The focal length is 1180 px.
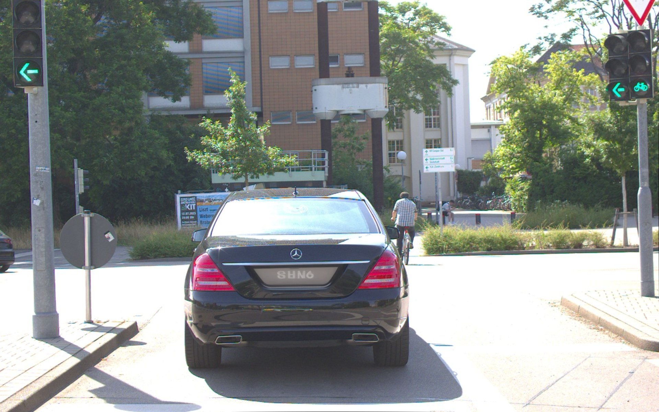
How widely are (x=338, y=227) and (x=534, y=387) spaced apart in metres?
1.93

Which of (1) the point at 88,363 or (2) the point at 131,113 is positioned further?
(2) the point at 131,113

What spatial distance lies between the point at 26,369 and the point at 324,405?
246cm

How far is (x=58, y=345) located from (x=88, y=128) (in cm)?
4442

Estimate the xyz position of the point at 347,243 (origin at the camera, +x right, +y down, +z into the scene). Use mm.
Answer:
(149, 313, 8895)

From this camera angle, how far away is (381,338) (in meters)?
8.64

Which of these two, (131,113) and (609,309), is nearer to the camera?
(609,309)

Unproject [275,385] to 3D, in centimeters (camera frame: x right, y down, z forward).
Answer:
(-41, 142, 918)

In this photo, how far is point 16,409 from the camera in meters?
7.56

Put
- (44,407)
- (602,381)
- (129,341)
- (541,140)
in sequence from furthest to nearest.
1. (541,140)
2. (129,341)
3. (602,381)
4. (44,407)

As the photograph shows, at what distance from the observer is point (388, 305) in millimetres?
8752

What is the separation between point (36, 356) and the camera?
9.91 metres

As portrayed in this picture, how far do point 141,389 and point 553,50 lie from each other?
59774 mm

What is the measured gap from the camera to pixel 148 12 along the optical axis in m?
52.9

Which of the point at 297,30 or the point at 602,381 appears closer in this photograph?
the point at 602,381

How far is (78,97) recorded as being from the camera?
4996cm

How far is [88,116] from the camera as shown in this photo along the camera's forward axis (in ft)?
164

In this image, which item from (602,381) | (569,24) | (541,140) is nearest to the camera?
(602,381)

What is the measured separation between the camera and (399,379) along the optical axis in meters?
9.10

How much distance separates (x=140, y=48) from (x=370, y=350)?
143 feet

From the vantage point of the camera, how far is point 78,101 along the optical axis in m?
49.9

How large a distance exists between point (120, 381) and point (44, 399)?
3.87 feet

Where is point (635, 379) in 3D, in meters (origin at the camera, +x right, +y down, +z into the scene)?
(2.44, 1.40, 9.30)
